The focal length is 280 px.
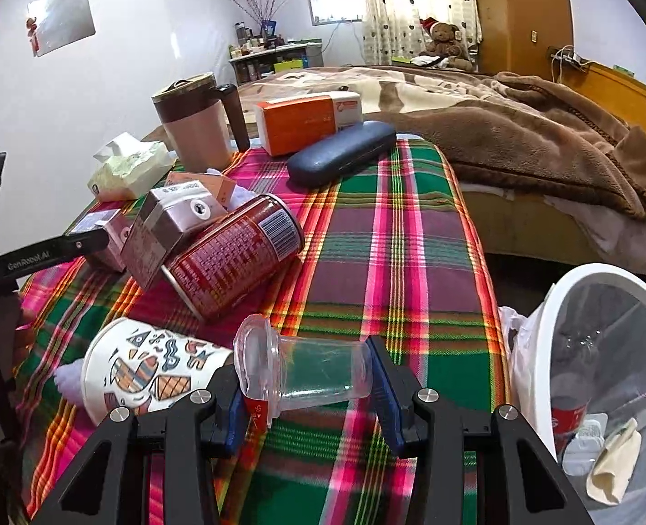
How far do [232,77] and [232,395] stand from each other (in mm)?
2634

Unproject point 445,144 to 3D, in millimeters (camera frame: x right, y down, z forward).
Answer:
(235, -227, 466)

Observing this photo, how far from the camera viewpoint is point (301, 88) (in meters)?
0.998

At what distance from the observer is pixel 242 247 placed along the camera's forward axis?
6.15 inches

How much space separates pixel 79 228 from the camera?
19.7 cm

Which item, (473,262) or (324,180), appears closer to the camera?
(473,262)

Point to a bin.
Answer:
[607,409]

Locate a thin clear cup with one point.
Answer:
(304, 370)

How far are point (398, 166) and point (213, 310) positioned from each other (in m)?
0.239

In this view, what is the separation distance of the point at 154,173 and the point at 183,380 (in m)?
0.366

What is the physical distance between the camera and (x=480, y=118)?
17.85 inches

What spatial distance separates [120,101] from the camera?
3.478 feet

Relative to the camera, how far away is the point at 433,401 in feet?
0.240

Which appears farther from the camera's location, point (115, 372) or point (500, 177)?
point (500, 177)

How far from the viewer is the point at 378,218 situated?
0.223 meters

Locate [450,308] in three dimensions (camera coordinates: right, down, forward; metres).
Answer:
(0.077, 0.027, 0.155)

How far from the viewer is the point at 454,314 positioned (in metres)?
0.152

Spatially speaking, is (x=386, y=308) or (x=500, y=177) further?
(x=500, y=177)

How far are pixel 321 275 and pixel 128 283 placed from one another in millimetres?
176
